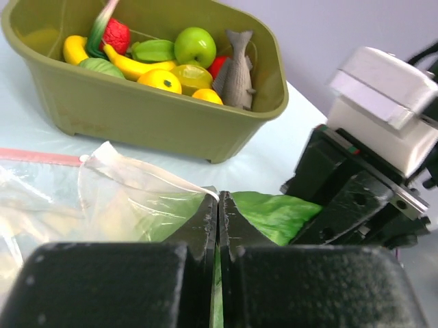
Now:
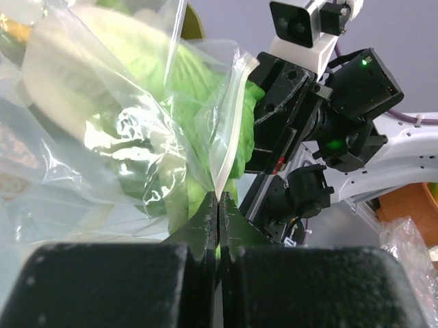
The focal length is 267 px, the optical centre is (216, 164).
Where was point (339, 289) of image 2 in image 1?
on the gripper
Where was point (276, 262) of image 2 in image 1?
on the gripper
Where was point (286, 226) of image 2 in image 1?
hidden
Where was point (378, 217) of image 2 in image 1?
out of view
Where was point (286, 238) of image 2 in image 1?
hidden
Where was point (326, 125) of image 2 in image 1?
hidden
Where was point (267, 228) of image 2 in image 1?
hidden
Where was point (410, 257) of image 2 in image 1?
out of view
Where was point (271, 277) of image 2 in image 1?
on the gripper
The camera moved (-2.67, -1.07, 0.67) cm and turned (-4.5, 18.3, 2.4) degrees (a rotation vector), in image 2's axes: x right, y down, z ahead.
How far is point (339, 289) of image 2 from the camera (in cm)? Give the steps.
Match in image 1: it moves with the camera, so can't triangulate
Depth ~ 3.0 cm
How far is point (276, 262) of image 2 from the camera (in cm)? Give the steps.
Match in image 1: it moves with the camera, so can't triangulate
Depth ~ 3.2 cm
